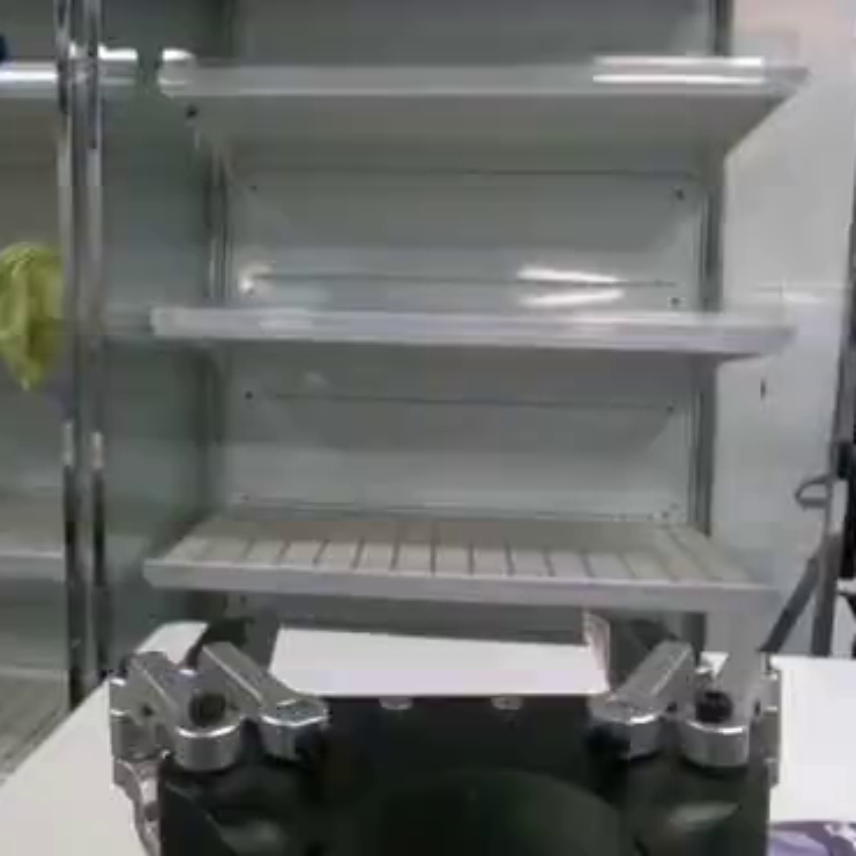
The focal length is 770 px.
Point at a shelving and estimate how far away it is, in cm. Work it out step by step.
Pixel: (261, 552)
Edge pixels: (176, 545), (748, 572)
Span in the image = √((748 - 176)² + (572 - 545)²) = 573 px
Physical span ≈ 87.4 cm
Distance from the camera = focal length · physical span / span in the image = 770 · 87.4 / 573 = 117.4 cm
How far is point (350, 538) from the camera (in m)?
1.280
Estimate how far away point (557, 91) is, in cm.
104.9
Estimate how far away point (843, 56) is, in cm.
97.7
